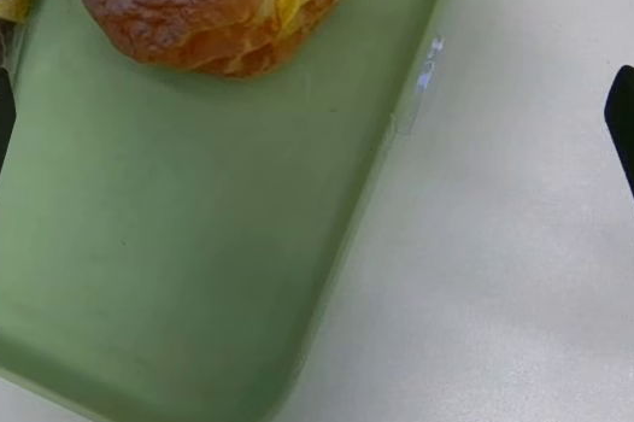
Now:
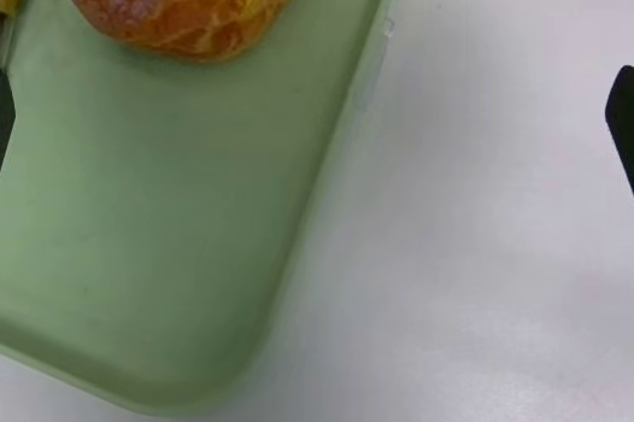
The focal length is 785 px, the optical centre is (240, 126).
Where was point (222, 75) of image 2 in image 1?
[252, 92]
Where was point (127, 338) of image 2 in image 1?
[146, 370]
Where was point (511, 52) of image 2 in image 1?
[573, 77]
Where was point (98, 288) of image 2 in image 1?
[116, 317]
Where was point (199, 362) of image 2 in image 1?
[222, 399]
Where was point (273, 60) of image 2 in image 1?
[308, 78]
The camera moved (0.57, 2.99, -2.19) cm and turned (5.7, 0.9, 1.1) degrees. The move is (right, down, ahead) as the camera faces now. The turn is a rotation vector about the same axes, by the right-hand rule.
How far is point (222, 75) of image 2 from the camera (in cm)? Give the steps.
Match in image 1: (252, 92)
Lens distortion: small
Corrected for the turn = (252, 92) rotated by (-5.7, -0.9, -1.1) degrees = (240, 170)
Disparity in y = 170 − 75 = 95 px
Pixels from centre = 170 − 126 = 44 px
Depth = (focal length × move down − pixels from centre × move ahead) / disparity = (785 × 2.99 − 44 × (-2.19)) / 95 = (2347.15 − (-96.36)) / 95 = 2443.51 / 95 = 25.7 cm
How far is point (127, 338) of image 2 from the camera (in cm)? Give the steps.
Match in image 1: (146, 370)
Lens distortion: small
Corrected for the turn = (146, 370) rotated by (-5.7, -0.9, -1.1) degrees = (135, 461)
Disparity in y = 461 − 338 = 123 px
Pixels from centre = 461 − 126 = 335 px
Depth = (focal length × move down − pixels from centre × move ahead) / disparity = (785 × 2.99 − 335 × (-2.19)) / 123 = (2347.15 − (-733.65)) / 123 = 3080.8 / 123 = 25.0 cm
